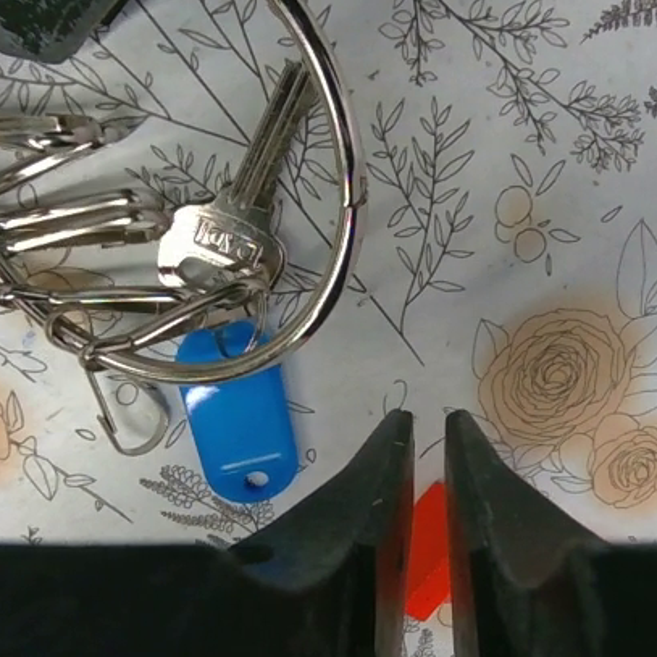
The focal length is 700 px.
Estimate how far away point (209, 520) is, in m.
0.173
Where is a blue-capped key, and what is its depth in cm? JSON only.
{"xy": [236, 410], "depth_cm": 15.7}
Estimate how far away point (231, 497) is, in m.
0.165
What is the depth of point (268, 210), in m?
0.148
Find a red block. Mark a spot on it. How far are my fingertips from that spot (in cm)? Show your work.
Where the fingertips would meet: at (427, 423), depth ≈ 14.9 cm
Red block: at (426, 572), depth ≈ 17.4 cm
Forward = object depth − fingertip depth = 17.4 − 14.9 = 2.5 cm
Right of the fingertips ≈ 0.0 cm
Down from the fingertips ≈ 4.0 cm
Straight-line distance = √(forward² + right² + down²) = √(2.5² + 0.0² + 4.0²) = 4.7 cm
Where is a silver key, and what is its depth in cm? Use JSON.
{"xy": [217, 241], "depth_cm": 14.7}
